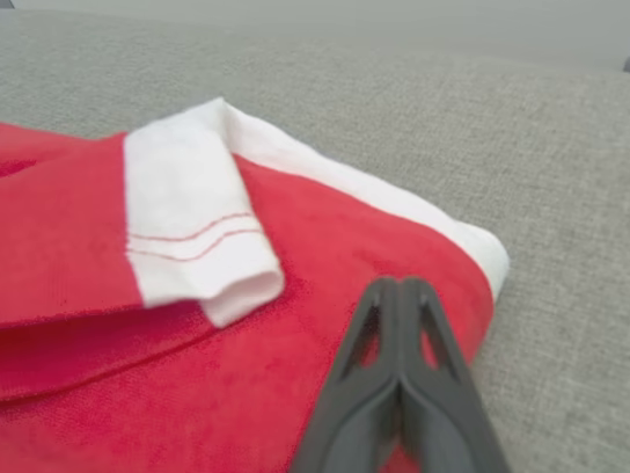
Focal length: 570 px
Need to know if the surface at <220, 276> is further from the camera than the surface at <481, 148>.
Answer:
no
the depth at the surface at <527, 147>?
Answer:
~0.202m
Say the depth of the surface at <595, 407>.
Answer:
~0.120m
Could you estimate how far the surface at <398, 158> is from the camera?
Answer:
~0.208m
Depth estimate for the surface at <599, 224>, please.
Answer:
~0.164m
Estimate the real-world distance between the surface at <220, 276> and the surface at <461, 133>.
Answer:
~0.141m
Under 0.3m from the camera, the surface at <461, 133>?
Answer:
yes
